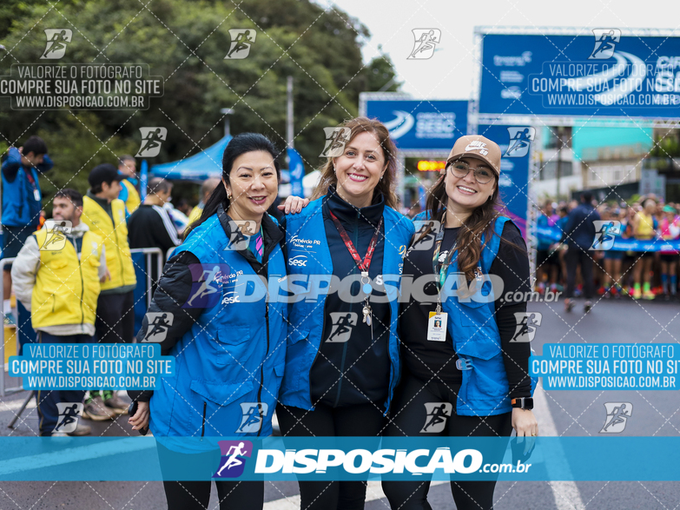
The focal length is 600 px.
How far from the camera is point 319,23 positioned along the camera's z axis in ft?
126

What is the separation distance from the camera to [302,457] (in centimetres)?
266

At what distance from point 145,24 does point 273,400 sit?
87.6ft

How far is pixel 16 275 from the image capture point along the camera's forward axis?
4.44 m

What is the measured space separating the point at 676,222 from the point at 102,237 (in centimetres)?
1183

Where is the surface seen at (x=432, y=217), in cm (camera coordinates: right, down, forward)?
(43, -18, 282)

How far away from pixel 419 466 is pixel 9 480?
279 centimetres

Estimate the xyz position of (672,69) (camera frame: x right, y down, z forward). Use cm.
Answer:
(430, -239, 766)

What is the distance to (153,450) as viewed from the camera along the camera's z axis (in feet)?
14.5

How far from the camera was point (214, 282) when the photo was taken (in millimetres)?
2375

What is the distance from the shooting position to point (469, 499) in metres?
2.56

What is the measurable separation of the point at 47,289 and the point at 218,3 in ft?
107

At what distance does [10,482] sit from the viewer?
12.5 ft

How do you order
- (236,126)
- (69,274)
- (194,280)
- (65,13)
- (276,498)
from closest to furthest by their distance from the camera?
1. (194,280)
2. (276,498)
3. (69,274)
4. (65,13)
5. (236,126)

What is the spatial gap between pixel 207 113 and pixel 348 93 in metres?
13.6

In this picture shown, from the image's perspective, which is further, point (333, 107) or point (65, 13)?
point (333, 107)

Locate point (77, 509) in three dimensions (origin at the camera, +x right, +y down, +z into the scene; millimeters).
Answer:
(-1528, 1484, 3529)

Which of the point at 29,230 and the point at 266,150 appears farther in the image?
the point at 29,230

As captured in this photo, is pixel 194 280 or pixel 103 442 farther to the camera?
pixel 103 442

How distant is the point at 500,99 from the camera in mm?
8604

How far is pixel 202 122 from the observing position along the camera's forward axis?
1098 inches

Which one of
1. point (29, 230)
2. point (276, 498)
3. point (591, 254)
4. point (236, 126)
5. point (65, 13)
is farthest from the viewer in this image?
point (236, 126)

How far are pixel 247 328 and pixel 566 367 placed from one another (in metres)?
3.72
